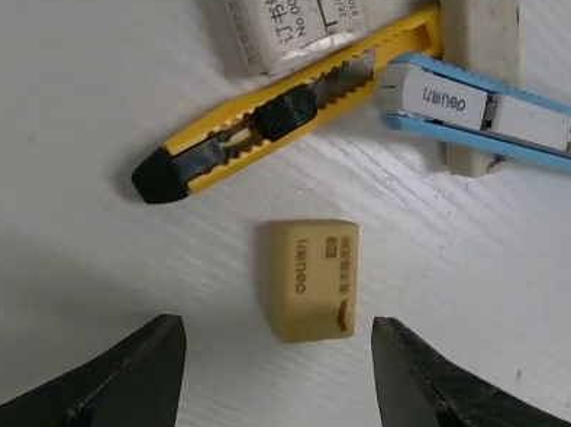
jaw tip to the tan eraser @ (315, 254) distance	2.3 cm
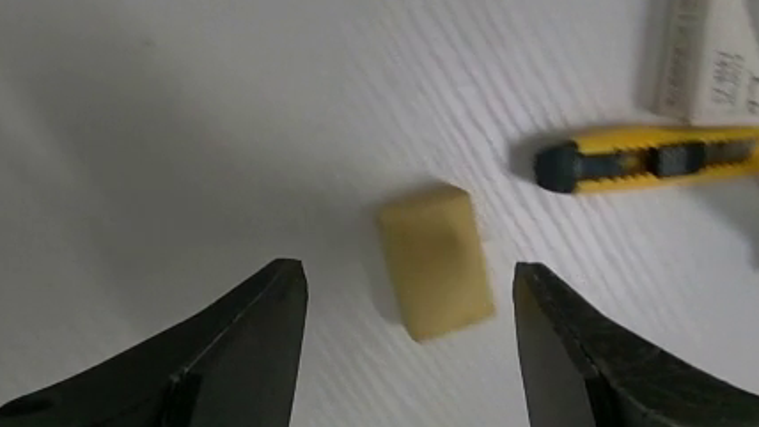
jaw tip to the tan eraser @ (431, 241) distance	1.5 cm
